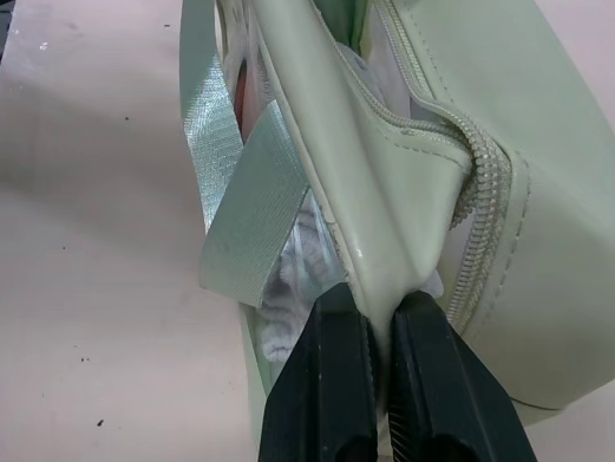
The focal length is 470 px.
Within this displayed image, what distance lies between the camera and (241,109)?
0.540 feet

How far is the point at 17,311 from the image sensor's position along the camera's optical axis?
21.0 centimetres

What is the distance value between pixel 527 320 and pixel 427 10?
92 mm

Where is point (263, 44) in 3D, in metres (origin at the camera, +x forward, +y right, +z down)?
(0.100, -0.009, -0.039)

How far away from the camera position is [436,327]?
0.072 m

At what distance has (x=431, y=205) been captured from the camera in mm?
90

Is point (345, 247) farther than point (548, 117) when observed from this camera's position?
No

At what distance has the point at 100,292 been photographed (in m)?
0.220

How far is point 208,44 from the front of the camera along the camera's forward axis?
0.170m

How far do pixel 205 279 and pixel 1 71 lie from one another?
0.253 metres

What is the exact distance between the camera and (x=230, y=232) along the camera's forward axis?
126 mm

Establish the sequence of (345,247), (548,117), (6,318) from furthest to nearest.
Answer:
(6,318)
(548,117)
(345,247)

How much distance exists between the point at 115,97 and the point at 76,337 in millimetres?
160

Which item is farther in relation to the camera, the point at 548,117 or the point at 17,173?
the point at 17,173

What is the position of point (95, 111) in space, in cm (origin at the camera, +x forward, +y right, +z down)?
(28.8, -12.8, -7.2)

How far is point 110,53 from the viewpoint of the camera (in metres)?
0.322

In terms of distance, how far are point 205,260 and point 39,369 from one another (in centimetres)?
11.5

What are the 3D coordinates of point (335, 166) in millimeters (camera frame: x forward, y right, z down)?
(86, 5, -12)

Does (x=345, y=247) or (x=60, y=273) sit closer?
(x=345, y=247)

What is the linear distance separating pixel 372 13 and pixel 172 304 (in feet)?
0.495

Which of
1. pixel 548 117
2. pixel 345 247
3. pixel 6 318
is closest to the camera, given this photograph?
pixel 345 247

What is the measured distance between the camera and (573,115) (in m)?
0.119
